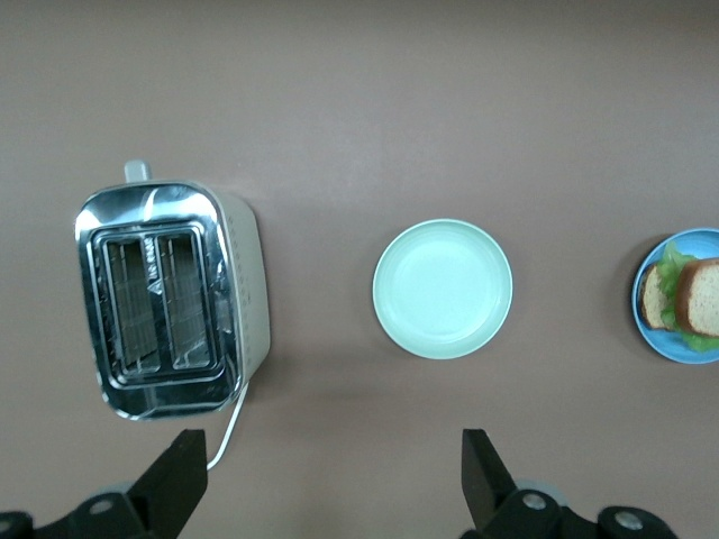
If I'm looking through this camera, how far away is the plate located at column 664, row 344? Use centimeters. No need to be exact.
Estimated at 64 cm.
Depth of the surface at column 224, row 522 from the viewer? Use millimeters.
It's roughly 658 mm from the lens.
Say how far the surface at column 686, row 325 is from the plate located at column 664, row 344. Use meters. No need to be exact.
That's roughly 0.07 m.
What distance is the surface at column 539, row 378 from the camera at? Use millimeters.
About 654 mm from the camera.
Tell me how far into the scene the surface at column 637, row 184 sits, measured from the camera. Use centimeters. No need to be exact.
The depth is 63 cm.
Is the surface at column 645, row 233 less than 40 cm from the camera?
no
